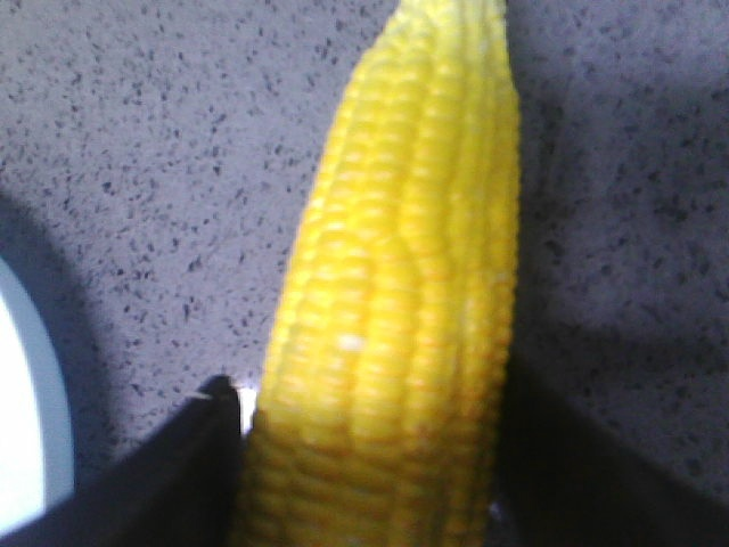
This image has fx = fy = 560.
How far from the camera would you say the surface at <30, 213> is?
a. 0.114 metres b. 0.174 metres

b.

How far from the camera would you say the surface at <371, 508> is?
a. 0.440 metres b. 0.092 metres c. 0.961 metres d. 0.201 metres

b.

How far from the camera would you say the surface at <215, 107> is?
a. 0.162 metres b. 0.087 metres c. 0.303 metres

a.

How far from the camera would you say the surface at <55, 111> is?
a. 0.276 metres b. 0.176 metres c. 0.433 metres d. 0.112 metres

b.

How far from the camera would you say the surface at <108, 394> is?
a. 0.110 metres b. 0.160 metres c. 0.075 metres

b.

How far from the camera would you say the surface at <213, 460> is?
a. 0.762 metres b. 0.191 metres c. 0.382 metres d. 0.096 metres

d.

